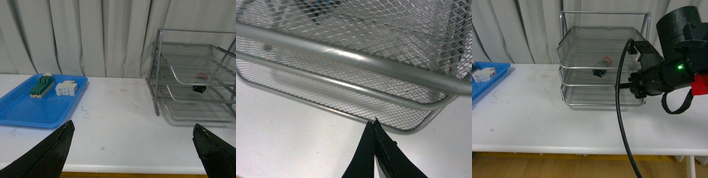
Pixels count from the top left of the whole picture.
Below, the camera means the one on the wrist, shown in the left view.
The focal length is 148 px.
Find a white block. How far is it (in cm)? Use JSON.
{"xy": [66, 88], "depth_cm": 56.3}
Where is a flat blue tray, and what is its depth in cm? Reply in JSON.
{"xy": [22, 111], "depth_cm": 50.0}
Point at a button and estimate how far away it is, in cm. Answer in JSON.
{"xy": [199, 83], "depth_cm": 37.6}
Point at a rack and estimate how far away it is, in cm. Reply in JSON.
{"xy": [158, 70], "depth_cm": 49.8}
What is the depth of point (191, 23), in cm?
58.3
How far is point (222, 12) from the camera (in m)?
0.564
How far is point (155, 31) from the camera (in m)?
0.603
